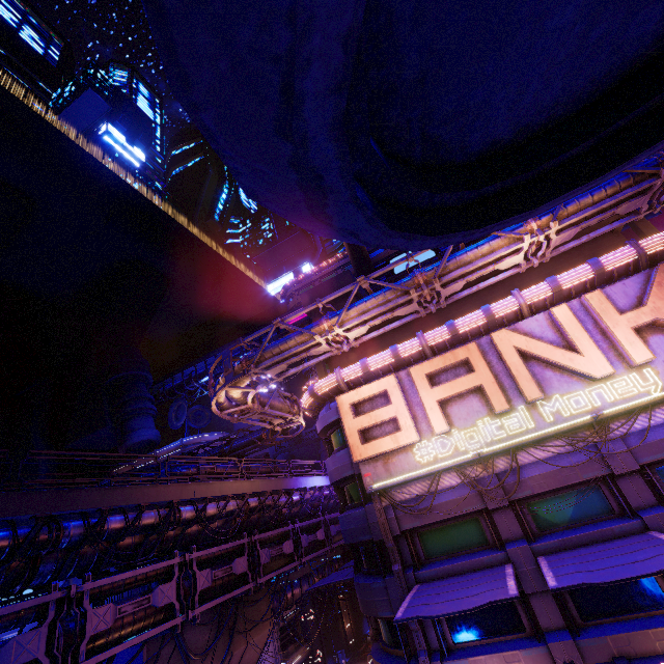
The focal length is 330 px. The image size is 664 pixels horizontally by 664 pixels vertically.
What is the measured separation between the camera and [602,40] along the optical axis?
128 centimetres

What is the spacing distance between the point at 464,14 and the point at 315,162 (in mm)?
666

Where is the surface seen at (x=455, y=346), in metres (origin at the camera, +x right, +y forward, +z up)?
(6.54, 17.52, -0.74)

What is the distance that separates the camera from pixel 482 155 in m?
1.70

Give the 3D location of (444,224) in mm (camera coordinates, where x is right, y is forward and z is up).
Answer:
(572, 1688, 546)

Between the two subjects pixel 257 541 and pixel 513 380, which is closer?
pixel 513 380

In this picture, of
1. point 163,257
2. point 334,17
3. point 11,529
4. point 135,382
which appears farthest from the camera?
point 163,257

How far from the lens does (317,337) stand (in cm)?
1622

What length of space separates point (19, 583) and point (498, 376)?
756 inches

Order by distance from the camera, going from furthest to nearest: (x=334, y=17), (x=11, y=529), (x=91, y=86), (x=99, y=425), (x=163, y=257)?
1. (x=91, y=86)
2. (x=163, y=257)
3. (x=99, y=425)
4. (x=11, y=529)
5. (x=334, y=17)

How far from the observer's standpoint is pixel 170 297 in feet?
247

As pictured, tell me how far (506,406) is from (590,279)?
7.44m

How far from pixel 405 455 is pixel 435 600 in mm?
5368

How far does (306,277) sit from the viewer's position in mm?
65125

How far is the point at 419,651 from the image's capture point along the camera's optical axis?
1364 centimetres

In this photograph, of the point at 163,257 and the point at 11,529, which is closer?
the point at 11,529

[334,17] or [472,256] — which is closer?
[334,17]

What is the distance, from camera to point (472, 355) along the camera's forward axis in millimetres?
15289

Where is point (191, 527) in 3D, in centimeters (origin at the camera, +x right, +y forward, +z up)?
(-672, 1586, -934)

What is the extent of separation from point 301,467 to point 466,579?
32599mm

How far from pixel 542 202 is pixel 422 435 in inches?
600

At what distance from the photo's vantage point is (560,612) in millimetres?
12828

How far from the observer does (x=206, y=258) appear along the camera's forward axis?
7712 centimetres
